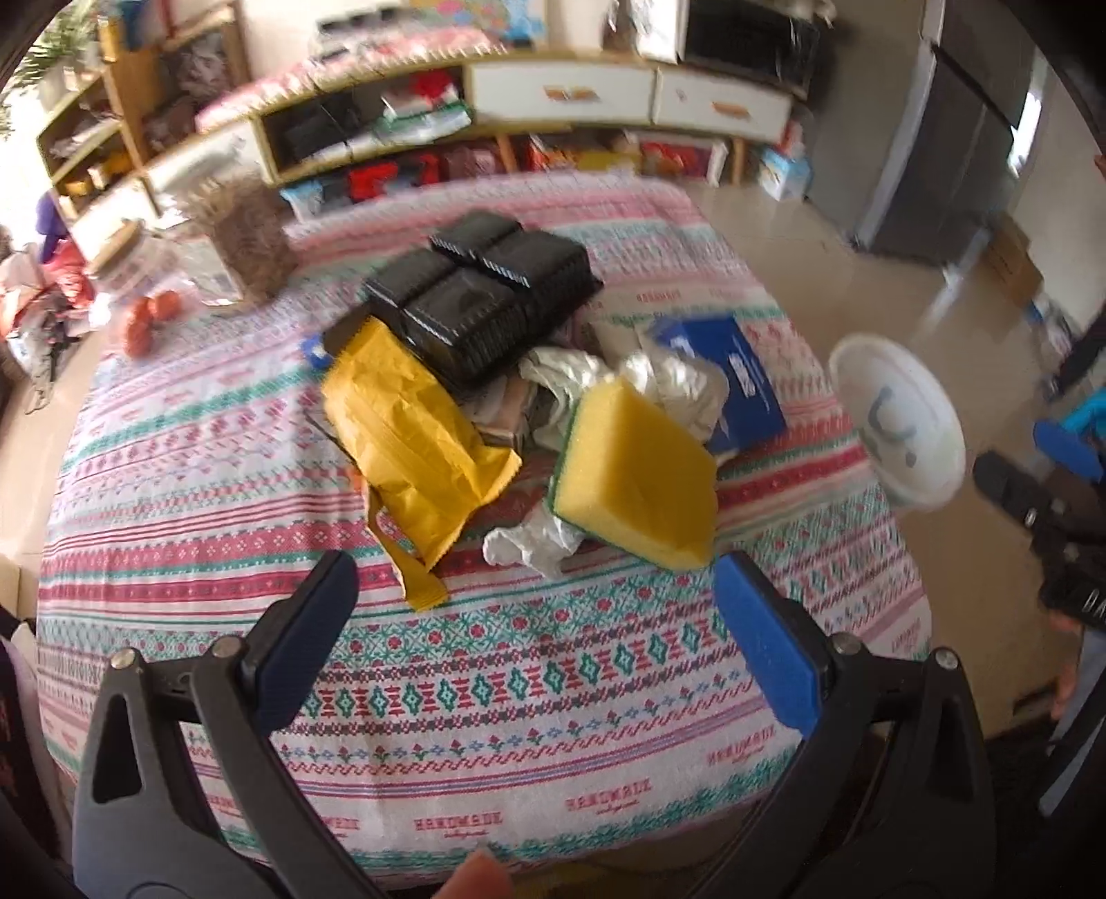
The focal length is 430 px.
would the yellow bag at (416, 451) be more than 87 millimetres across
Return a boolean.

false

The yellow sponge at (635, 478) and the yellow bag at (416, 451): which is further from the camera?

the yellow bag

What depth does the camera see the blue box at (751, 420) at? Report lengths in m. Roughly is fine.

0.23 metres

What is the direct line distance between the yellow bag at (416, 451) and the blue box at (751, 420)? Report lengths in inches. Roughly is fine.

7 inches

